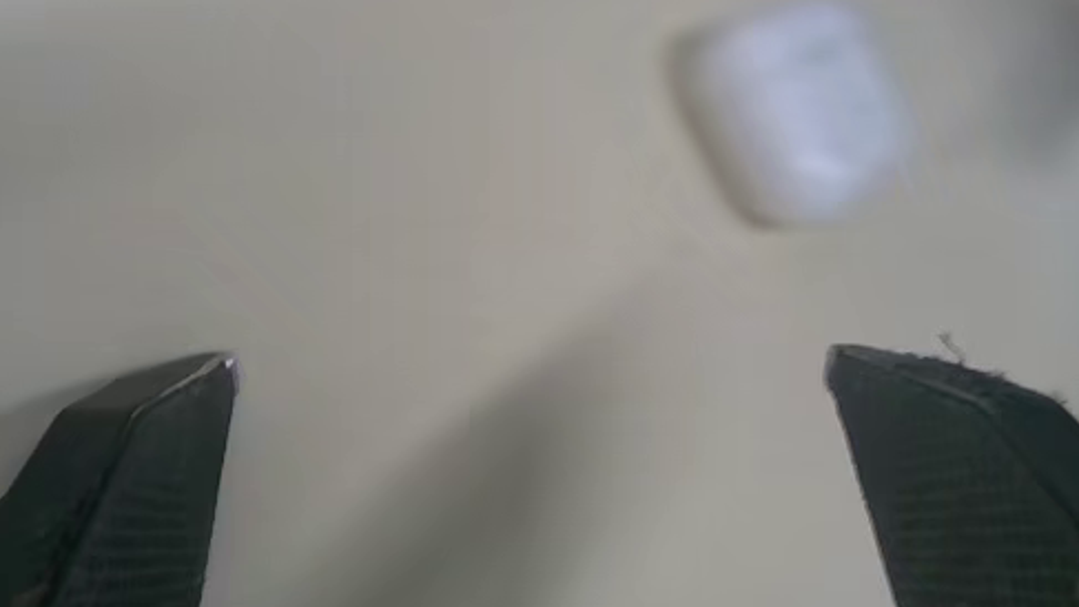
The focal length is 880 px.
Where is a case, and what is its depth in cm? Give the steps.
Position in the image: (796, 109)
Opposite edges: (749, 15), (846, 217)
Span in the image = √((846 - 749)² + (217 - 15)²) = 224 px
Physical span ≈ 4.7 cm
Distance = focal length · physical span / span in the image = 880 · 4.7 / 224 = 18.5 cm
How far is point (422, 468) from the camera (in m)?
0.126
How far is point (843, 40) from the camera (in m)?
0.194
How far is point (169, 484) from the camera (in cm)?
7.9
